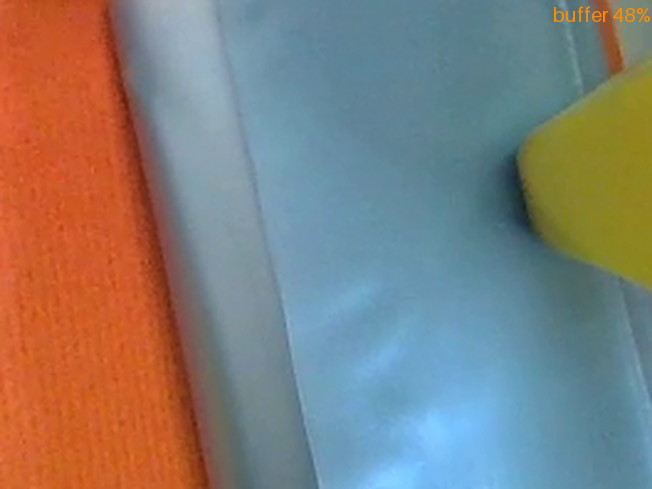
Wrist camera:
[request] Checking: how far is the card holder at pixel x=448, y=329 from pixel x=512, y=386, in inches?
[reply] 0.5
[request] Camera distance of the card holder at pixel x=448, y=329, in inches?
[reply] 5.0
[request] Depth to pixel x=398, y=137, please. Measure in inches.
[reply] 4.9
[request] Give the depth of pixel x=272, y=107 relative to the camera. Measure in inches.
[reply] 4.7
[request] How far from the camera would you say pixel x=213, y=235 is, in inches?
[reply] 4.5
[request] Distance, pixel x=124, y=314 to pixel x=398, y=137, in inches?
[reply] 1.6
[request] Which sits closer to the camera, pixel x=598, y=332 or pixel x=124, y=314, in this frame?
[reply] pixel x=124, y=314
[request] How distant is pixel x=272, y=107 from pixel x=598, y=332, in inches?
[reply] 2.1
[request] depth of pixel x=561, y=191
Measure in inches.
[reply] 4.9
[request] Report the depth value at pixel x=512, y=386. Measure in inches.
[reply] 5.1
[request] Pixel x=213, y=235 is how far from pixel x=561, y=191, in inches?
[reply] 1.7
